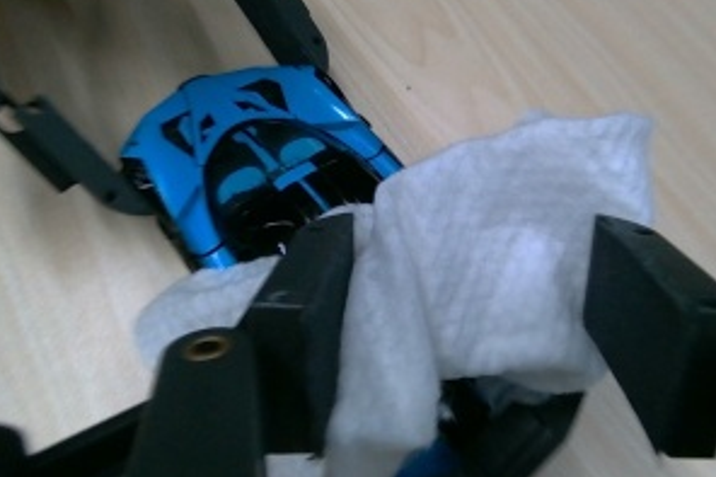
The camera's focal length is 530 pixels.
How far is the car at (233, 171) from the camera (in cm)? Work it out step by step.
Real span ≈ 6.4 cm
Edge pixels: (161, 222), (341, 97)
Span in the image = √((341 − 161)² + (222 − 97)²) = 219 px
Distance from the camera = focal length × real span ÷ span in the image = 530 × 6.4 ÷ 219 = 15.5 cm
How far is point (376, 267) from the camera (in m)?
0.091
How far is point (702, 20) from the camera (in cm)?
24.5
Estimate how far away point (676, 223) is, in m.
0.186
